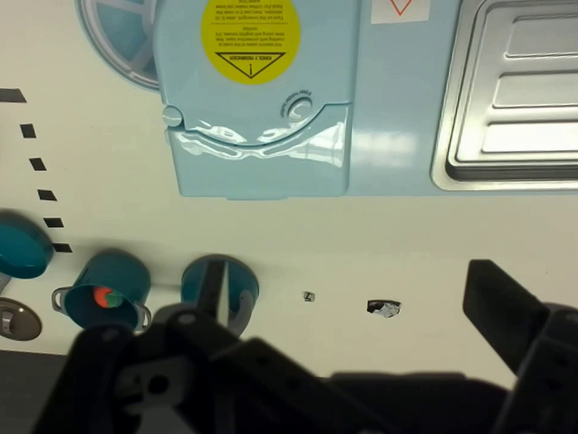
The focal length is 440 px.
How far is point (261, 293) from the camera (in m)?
0.747
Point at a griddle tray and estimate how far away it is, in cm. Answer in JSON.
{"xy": [551, 90], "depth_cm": 30.5}
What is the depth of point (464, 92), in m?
0.306
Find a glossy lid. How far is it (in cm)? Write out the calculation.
Position in the image: (256, 174)
Opposite edges: (163, 100), (353, 100)
Span in pixels = 353 - 163 = 190 px
Physical span: about 14.0 cm
Depth = focal length * physical span / span in pixels = 440 * 14.0 / 190 = 32.4 cm
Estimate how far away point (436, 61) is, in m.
0.294
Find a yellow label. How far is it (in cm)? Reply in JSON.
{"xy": [251, 38], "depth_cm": 29.8}
